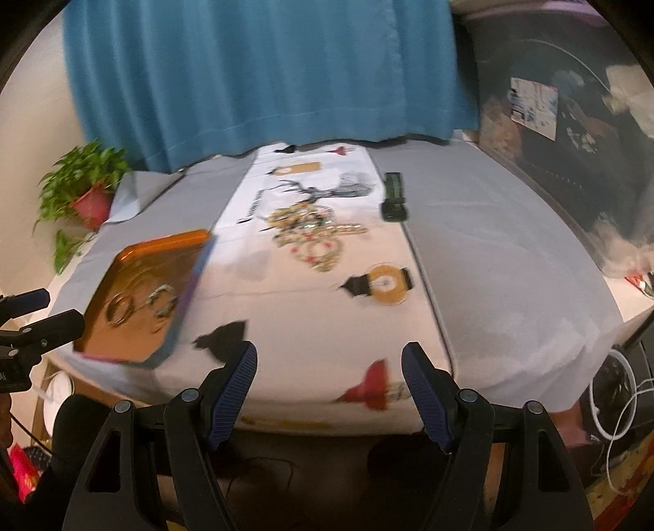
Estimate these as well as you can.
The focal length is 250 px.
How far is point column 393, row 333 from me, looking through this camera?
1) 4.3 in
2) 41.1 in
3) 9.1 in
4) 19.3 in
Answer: 3) 9.1 in
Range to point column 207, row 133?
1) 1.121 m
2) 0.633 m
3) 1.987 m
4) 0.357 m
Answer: 2) 0.633 m
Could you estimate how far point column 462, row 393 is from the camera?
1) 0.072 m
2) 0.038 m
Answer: 1) 0.072 m
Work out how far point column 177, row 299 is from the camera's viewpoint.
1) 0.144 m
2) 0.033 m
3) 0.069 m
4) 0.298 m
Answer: 4) 0.298 m
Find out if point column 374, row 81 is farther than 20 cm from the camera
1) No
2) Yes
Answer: 2) Yes
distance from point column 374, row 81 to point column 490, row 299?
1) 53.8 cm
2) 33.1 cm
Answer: 1) 53.8 cm
